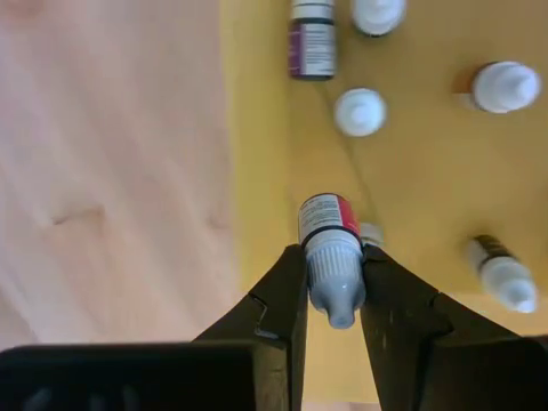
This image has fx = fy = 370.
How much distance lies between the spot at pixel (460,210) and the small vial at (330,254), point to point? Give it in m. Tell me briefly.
Around 0.107 m, point to point.
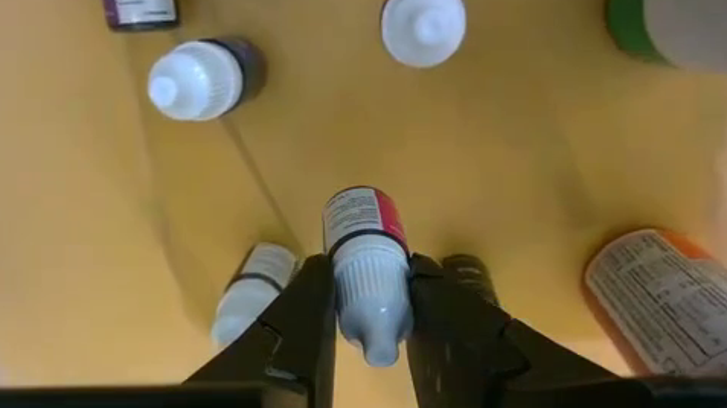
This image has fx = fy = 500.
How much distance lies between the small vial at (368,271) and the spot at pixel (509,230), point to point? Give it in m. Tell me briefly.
Around 0.072 m, point to point.
